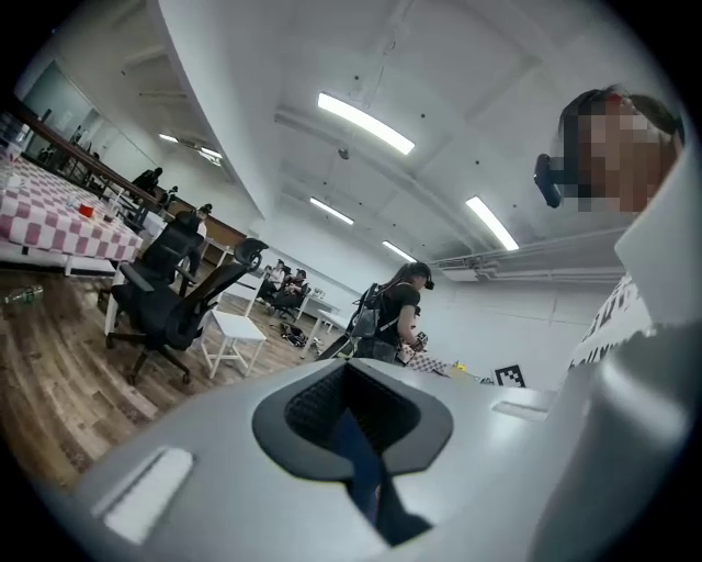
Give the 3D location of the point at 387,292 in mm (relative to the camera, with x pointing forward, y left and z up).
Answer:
(1177, -302, -107)

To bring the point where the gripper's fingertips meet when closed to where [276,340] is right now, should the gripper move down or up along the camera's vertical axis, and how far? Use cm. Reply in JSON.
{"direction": "down", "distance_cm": 93.4}

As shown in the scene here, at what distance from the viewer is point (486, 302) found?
124.24 inches

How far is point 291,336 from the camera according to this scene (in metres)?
2.667

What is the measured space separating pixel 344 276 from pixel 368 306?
4.205 meters

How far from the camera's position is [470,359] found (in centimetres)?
286.9

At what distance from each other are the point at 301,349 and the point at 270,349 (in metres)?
0.641

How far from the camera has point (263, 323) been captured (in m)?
2.789

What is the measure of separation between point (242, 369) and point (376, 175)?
363.2cm

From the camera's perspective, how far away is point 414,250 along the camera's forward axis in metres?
5.002

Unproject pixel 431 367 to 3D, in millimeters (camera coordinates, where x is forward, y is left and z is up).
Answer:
(2572, -1539, -1612)

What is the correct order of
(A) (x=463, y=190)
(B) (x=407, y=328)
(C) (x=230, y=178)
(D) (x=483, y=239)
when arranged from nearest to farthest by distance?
(B) (x=407, y=328) < (A) (x=463, y=190) < (D) (x=483, y=239) < (C) (x=230, y=178)

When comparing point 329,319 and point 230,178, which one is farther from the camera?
point 230,178

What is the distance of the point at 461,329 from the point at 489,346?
871mm

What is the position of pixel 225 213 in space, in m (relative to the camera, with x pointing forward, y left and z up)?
(4.380, 3.837, 2.051)

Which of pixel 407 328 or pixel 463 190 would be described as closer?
pixel 407 328

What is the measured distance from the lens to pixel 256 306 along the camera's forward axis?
349.0cm

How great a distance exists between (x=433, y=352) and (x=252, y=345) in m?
4.173

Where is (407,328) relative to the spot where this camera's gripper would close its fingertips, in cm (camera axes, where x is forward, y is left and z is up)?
(94.0, -40.6, -29.0)

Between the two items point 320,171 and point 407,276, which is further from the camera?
point 320,171

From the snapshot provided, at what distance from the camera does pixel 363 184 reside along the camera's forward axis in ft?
11.312

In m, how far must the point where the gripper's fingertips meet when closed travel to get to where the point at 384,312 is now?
1.078

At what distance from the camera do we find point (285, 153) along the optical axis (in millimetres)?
3265

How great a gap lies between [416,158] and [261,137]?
288.4 cm

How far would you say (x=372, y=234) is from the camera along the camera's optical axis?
5287mm

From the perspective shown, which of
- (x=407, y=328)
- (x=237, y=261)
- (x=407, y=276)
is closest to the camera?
(x=237, y=261)

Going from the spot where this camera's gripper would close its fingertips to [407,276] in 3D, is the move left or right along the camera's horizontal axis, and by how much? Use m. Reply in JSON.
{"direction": "right", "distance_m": 0.465}
